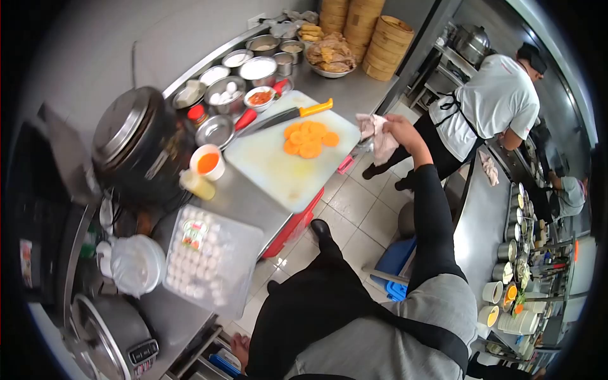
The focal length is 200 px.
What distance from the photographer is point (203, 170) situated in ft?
1.918

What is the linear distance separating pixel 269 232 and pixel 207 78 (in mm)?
674

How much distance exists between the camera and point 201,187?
526mm

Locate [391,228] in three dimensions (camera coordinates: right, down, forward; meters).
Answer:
(0.702, 0.293, 1.459)

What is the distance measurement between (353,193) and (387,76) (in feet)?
3.107

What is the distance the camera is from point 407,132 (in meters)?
0.389

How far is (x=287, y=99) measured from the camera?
0.696 m

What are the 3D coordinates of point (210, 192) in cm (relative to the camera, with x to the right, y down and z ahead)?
(-31.1, 0.0, 58.7)

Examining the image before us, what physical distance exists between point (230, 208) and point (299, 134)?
0.340 metres

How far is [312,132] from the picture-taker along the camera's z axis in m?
0.651

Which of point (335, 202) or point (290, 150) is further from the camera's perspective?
point (335, 202)

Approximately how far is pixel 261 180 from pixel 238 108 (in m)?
0.320

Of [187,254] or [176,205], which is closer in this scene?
[187,254]

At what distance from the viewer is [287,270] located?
1.382m

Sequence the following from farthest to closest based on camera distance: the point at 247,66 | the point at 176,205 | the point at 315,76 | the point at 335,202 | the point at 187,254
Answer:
the point at 335,202, the point at 315,76, the point at 247,66, the point at 176,205, the point at 187,254

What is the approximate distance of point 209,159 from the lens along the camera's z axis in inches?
24.09

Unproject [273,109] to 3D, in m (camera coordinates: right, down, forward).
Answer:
(-0.120, -0.314, 0.682)

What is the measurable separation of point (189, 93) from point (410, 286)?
88.3cm

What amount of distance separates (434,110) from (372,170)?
767 millimetres

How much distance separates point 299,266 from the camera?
138.7 cm

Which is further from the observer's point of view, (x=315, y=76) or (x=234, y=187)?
(x=315, y=76)

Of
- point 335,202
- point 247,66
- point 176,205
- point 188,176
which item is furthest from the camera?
point 335,202

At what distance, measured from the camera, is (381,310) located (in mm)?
206
